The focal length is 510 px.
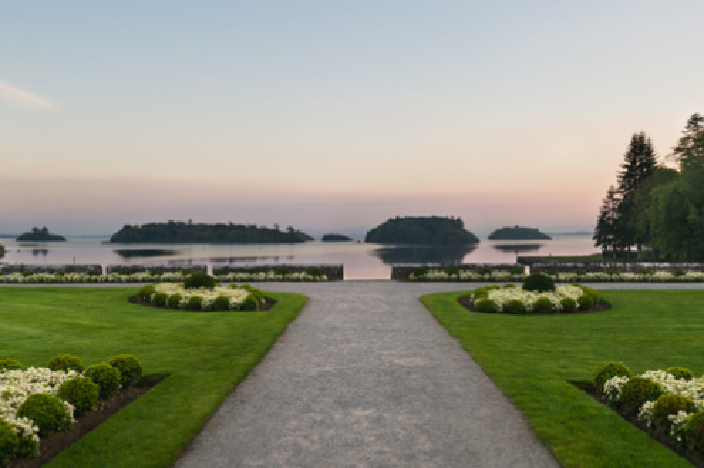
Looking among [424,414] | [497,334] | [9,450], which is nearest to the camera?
[9,450]

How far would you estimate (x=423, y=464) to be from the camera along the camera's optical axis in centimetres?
630

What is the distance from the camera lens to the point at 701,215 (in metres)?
45.9

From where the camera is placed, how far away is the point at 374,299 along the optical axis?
68.9 feet

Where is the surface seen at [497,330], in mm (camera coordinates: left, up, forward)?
(-4247, -2851, 14705)

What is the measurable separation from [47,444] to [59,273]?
88.3 feet

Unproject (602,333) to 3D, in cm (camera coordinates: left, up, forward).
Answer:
(-716, -287, 1436)

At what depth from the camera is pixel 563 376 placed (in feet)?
33.3

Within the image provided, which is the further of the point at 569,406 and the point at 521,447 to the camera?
the point at 569,406

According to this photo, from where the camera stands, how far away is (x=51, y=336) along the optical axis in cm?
1356

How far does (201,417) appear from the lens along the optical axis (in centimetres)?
784

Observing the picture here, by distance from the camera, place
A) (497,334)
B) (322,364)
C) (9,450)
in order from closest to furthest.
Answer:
(9,450) < (322,364) < (497,334)

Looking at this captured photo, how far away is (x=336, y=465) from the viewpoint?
625 centimetres

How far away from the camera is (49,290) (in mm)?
23796

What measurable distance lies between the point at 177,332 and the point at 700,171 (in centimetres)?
4882

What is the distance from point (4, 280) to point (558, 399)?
3065 centimetres

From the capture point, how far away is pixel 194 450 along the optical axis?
679cm

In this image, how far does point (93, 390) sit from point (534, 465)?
658cm

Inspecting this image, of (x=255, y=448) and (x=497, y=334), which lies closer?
(x=255, y=448)

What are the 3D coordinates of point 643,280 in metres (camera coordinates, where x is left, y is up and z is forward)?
(-16.61, -2.72, 28.64)

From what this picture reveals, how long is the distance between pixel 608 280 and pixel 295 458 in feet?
87.9

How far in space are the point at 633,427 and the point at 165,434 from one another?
6863 mm

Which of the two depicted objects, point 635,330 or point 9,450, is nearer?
point 9,450
